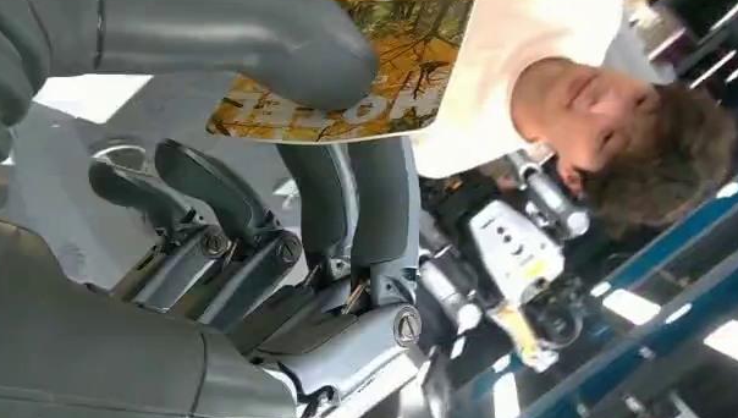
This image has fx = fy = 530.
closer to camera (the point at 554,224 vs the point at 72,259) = the point at 72,259
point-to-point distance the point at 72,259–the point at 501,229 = 1.5 metres
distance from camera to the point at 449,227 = 2.2 metres
